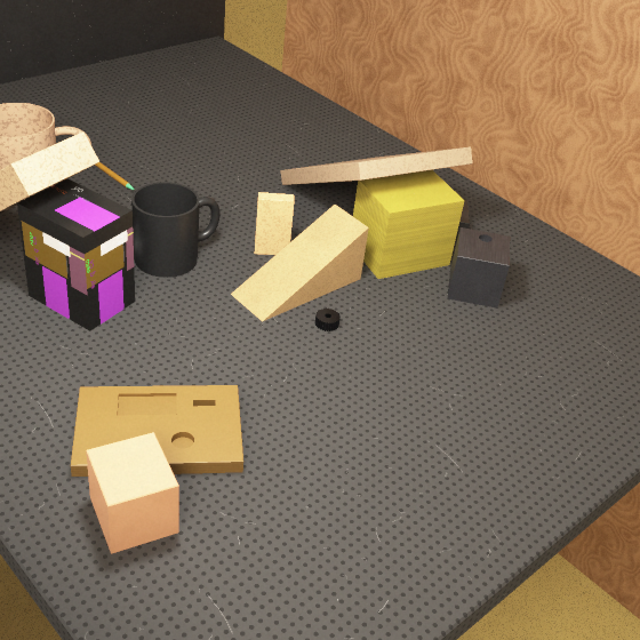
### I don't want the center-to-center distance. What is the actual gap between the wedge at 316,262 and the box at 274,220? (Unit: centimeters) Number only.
2

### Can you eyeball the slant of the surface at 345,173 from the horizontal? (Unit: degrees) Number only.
90

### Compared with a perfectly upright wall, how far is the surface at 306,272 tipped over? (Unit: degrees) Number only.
64

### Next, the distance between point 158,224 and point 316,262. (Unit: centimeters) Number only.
17

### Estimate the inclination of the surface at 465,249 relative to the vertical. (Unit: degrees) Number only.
90

